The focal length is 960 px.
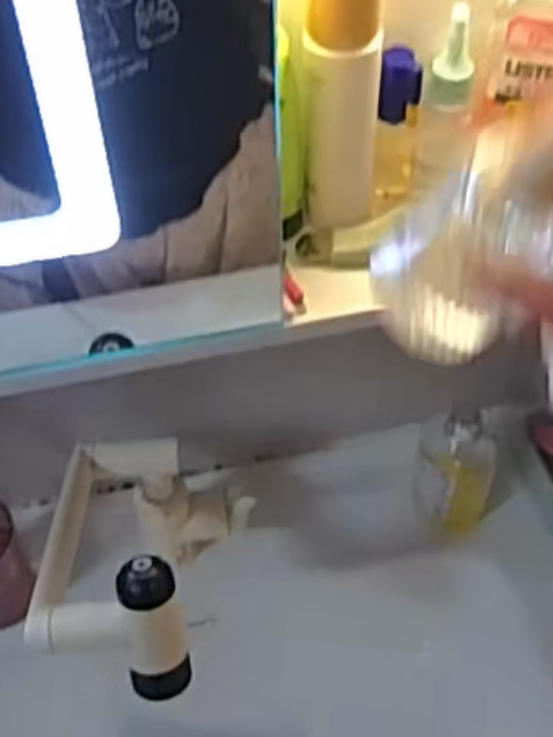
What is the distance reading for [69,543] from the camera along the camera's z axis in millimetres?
622

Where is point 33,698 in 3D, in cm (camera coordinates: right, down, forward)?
(-20.2, 27.3, 81.5)

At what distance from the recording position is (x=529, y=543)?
0.845 meters

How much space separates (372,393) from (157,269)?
0.858ft

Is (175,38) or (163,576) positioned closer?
(163,576)

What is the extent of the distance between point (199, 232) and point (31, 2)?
0.619m

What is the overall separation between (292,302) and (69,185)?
0.516 ft

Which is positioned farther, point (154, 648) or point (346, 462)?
point (346, 462)

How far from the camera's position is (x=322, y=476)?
0.883 metres

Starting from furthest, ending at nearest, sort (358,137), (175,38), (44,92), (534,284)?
(175,38) > (358,137) > (44,92) > (534,284)

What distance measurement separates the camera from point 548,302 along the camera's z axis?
0.290 m

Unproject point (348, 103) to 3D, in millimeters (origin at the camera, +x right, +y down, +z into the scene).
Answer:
(38, -141, 504)

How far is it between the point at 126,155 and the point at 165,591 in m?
0.472

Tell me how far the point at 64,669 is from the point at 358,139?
1.760 ft

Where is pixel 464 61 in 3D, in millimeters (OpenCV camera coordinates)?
(103, -168, 519)

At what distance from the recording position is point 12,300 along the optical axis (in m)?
1.043

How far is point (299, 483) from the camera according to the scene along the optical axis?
34.76 inches

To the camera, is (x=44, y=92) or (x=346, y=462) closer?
(x=44, y=92)

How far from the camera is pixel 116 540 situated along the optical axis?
82.3cm

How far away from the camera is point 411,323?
35.6cm

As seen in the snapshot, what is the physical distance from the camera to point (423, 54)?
1.755 ft

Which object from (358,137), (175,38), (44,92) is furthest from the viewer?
(175,38)

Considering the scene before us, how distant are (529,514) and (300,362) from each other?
25.1 centimetres
